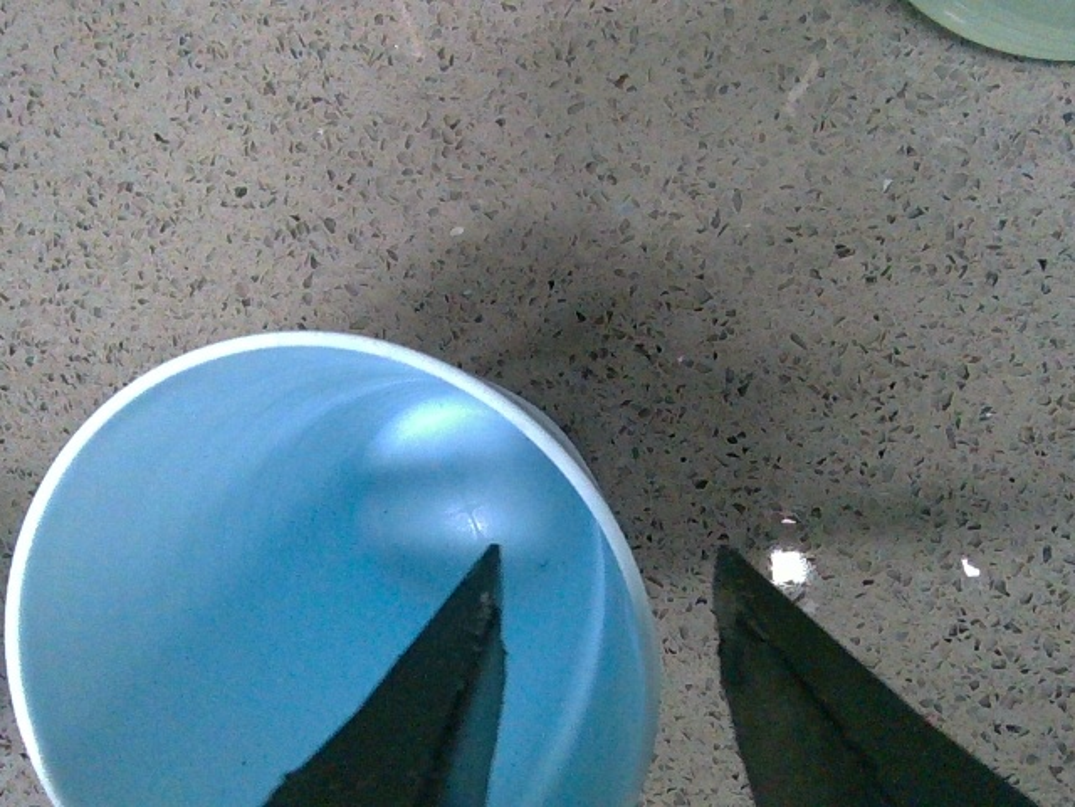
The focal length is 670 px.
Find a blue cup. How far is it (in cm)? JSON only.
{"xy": [256, 525], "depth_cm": 11.9}
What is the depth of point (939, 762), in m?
0.06
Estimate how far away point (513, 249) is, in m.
0.15
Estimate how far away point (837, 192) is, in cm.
14.1
